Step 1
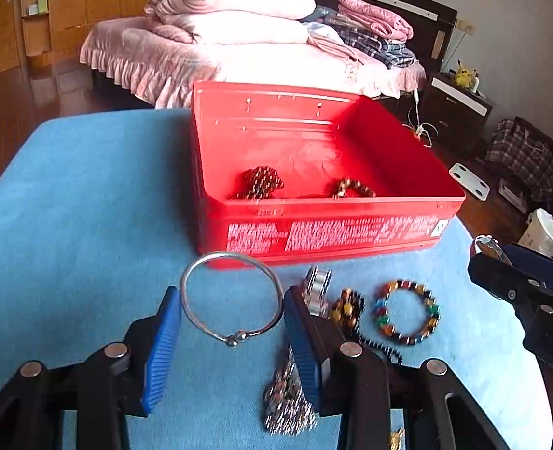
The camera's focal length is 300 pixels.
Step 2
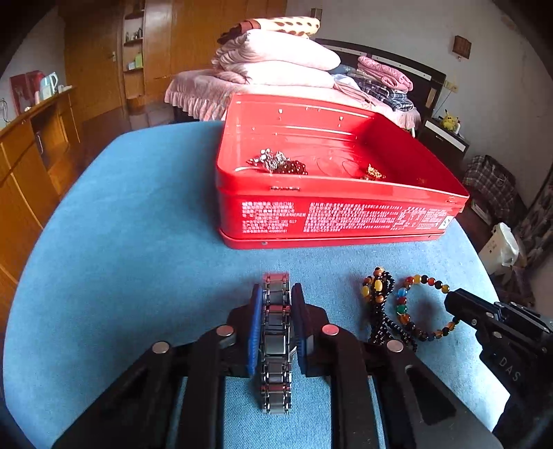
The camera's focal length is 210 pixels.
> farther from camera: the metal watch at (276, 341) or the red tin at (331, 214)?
the red tin
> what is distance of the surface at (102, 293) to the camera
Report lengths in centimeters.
11.9cm
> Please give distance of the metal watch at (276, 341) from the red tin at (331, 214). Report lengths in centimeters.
9.2cm
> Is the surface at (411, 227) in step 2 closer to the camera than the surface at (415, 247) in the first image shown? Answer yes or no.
yes
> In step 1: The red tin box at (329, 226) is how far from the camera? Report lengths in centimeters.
21.5cm
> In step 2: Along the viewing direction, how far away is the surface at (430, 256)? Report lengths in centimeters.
18.0cm
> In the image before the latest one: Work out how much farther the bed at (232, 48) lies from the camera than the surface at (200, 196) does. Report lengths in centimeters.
76.3cm
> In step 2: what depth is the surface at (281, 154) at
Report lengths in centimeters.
23.7cm
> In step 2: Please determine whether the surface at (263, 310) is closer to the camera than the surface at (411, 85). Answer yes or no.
yes
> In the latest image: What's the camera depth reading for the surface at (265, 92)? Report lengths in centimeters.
77.7cm
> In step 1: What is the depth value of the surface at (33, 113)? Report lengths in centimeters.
135.3cm
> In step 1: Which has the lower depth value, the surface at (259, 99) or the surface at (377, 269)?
the surface at (377, 269)
